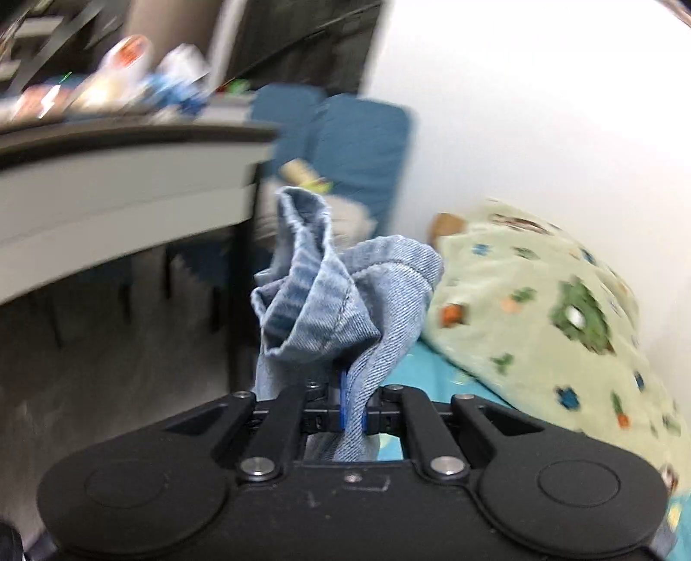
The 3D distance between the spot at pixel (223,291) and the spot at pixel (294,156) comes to 53.6 cm.
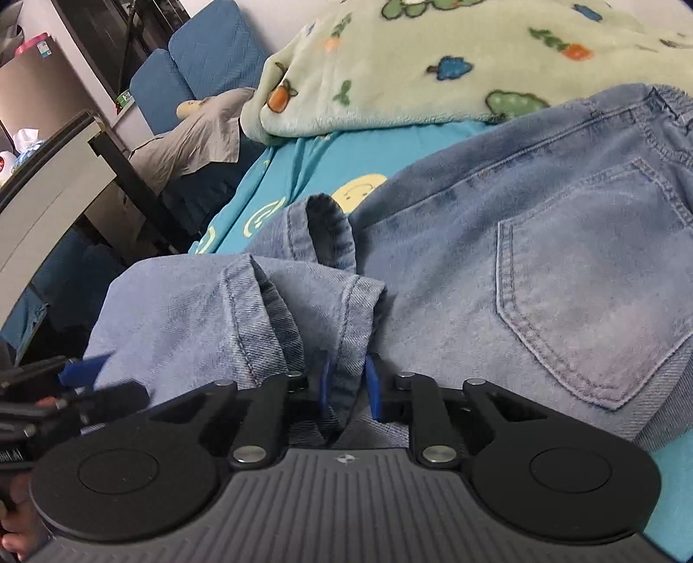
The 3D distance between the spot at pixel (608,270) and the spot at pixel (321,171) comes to 34.4 cm.
